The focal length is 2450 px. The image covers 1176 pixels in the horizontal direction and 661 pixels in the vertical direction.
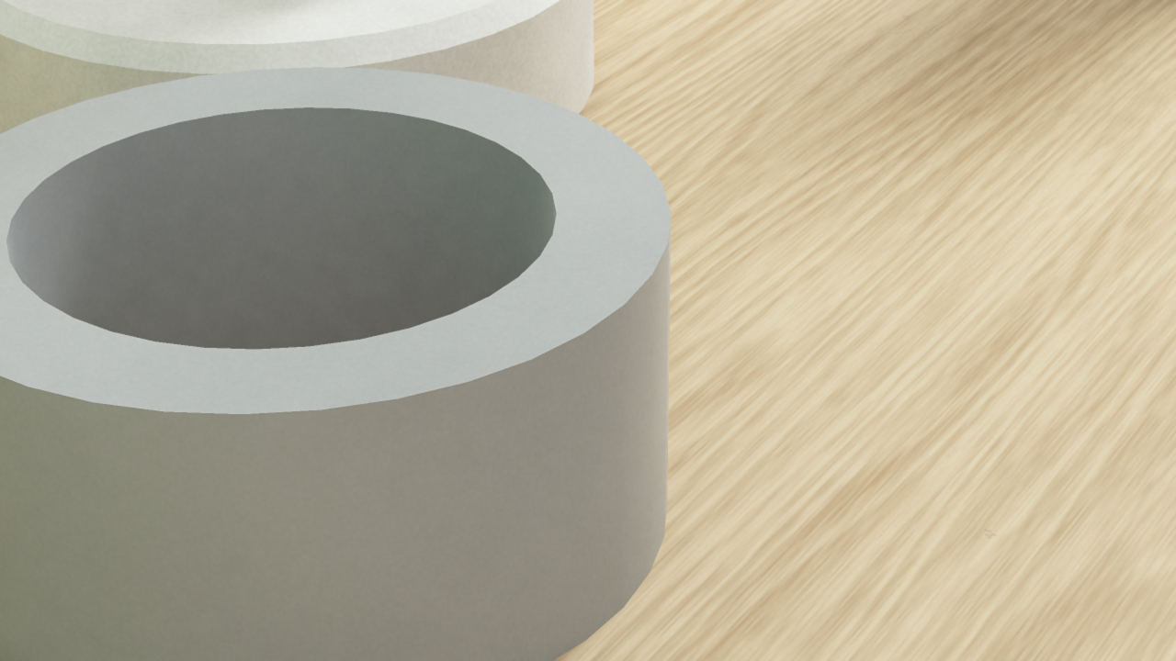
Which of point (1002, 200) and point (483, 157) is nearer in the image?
point (483, 157)

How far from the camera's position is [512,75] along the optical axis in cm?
45.5

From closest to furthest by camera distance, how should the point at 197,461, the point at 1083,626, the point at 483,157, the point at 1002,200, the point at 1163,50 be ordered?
the point at 197,461 → the point at 1083,626 → the point at 483,157 → the point at 1002,200 → the point at 1163,50

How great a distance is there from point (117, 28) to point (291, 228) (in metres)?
0.076

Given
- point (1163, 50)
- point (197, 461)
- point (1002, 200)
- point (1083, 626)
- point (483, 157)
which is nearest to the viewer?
point (197, 461)

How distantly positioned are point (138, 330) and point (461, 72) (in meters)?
0.093

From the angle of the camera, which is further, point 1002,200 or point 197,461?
point 1002,200

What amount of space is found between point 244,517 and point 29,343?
0.120 ft

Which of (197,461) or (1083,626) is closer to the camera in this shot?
(197,461)

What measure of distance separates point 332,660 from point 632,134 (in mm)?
192

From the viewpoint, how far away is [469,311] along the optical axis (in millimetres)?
318

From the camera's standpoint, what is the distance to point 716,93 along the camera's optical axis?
501 mm

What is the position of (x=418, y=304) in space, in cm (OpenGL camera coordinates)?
(-2.7, 0.4, -38.8)

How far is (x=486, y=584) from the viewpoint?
0.317 meters

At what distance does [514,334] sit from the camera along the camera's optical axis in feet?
1.024

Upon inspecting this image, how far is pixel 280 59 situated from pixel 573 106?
2.73 inches

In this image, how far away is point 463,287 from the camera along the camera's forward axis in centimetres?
38.2

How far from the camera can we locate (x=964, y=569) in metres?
0.350

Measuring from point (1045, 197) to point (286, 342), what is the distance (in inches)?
5.91

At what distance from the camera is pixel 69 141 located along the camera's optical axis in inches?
14.37

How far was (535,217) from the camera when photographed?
360 mm

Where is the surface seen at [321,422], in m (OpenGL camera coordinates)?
(-0.032, -0.011, -0.297)

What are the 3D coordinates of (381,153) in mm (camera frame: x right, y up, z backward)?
(-32, 27, -378)
